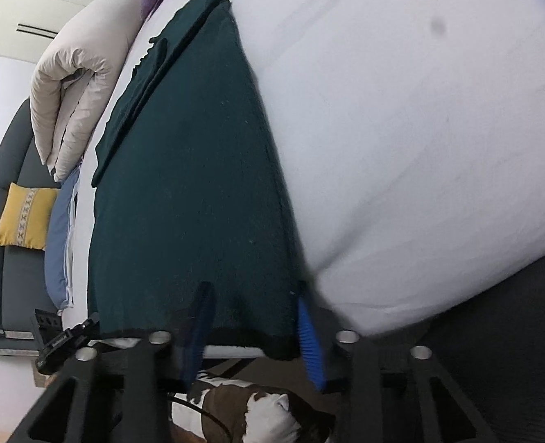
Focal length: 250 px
Determine whether pixel (93, 73) or pixel (70, 120) is closer to the camera. That's pixel (93, 73).
The folded beige duvet is it farther from camera than pixel (215, 191)? True or false? true
camera-to-pixel (65, 186) minus camera-to-pixel (322, 386)? 0.912 meters farther.
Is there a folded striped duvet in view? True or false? false
